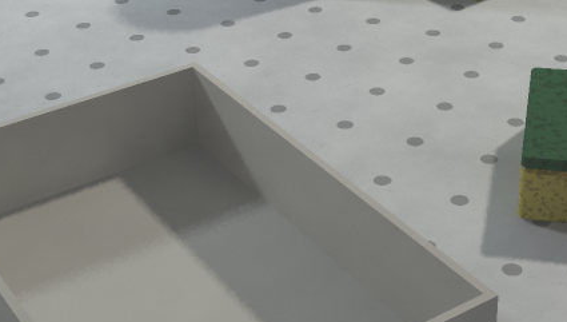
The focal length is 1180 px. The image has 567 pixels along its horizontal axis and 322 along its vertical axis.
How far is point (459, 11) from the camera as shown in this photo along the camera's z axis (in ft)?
2.458

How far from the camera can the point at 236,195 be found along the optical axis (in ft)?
1.888

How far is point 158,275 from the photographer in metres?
0.525

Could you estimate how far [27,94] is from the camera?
678 mm

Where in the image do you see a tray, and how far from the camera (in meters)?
(195, 270), 0.527 meters

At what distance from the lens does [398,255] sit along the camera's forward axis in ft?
1.567

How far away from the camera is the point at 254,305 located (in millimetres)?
505

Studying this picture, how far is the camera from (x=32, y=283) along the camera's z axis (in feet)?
1.719
